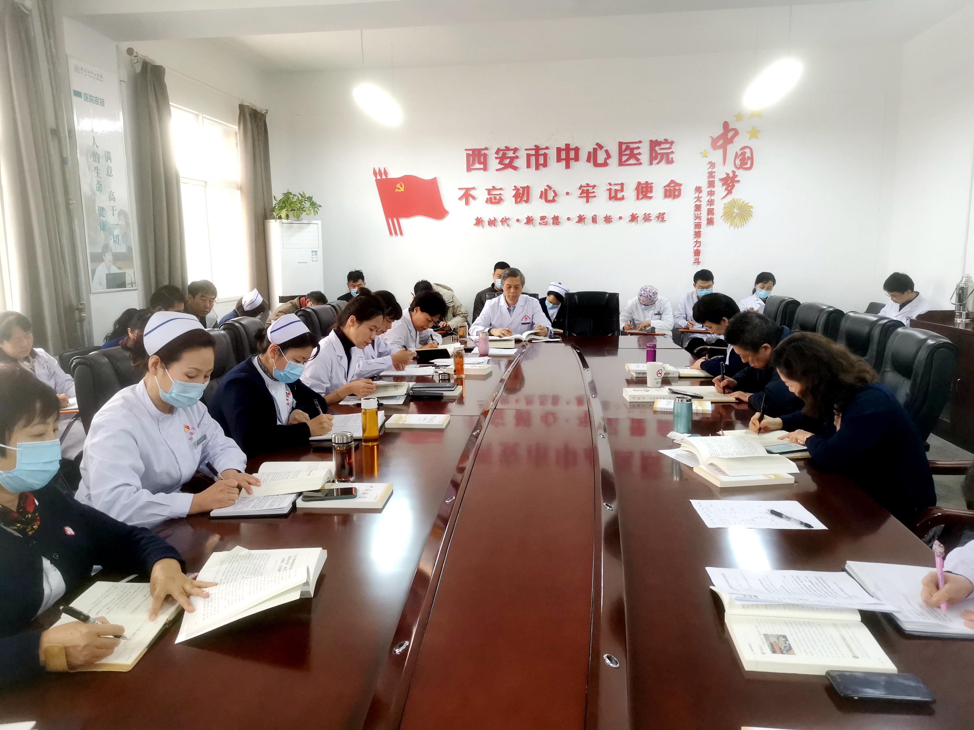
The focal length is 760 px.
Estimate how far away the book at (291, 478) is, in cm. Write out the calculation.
Edges: (253, 475), (332, 472)
Real span ≈ 24.0 cm
Span in the image = √((332 - 253)² + (475 - 472)²) = 79 px
Depth = focal length · real span / span in the image = 760 · 24.0 / 79 = 230.9 cm
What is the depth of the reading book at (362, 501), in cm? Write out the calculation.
Edges: (298, 498), (389, 497)
Real span ≈ 26.6 cm
Span in the image = √((389 - 298)² + (498 - 497)²) = 91 px
Depth = focal length · real span / span in the image = 760 · 26.6 / 91 = 222.2 cm
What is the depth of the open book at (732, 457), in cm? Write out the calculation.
Edges: (694, 466), (794, 463)
Real span ≈ 31.1 cm
Span in the image = √((794 - 694)² + (466 - 463)²) = 100 px
Depth = focal length · real span / span in the image = 760 · 31.1 / 100 = 236.4 cm
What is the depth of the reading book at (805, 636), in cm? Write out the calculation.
Edges: (712, 587), (896, 671)
Real span ≈ 37.9 cm
Span in the image = √((896 - 712)² + (671 - 587)²) = 202 px
Depth = focal length · real span / span in the image = 760 · 37.9 / 202 = 142.6 cm
